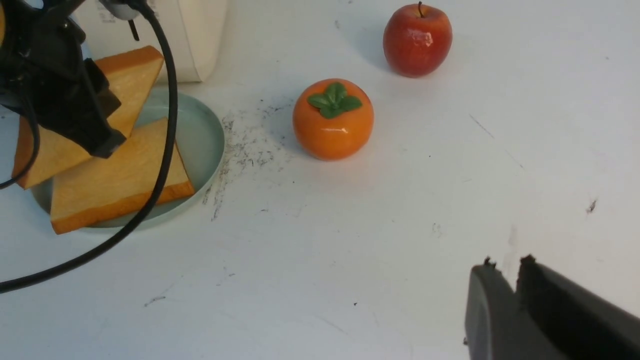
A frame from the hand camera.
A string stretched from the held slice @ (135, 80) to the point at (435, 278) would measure 298 millimeters.
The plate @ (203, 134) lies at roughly 503 millimeters from the camera.
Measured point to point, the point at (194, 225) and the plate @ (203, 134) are 118 millimeters apart.
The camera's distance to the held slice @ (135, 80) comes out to 354 millimeters.
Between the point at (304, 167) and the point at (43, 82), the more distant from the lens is the point at (304, 167).
